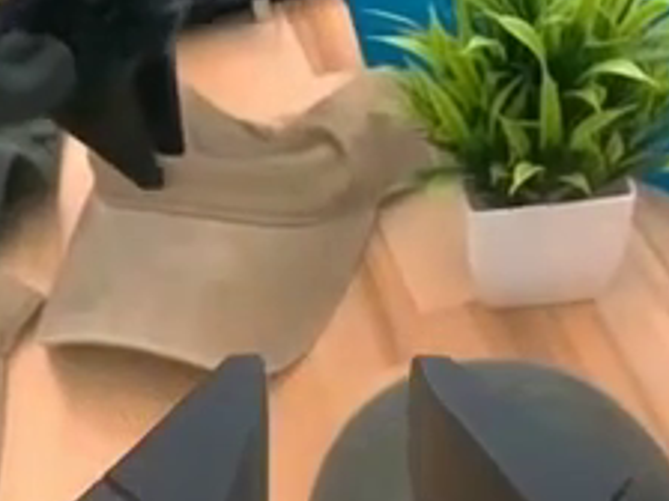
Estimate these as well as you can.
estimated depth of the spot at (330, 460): 38 centimeters
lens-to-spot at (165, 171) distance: 49 centimeters
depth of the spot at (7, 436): 42 centimeters
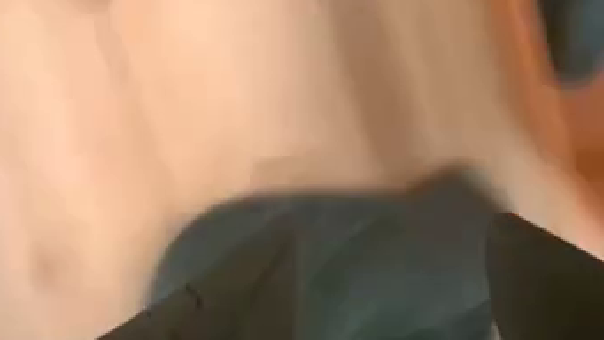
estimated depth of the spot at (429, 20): 31 centimeters
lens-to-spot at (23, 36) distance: 33 centimeters
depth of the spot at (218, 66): 32 centimeters
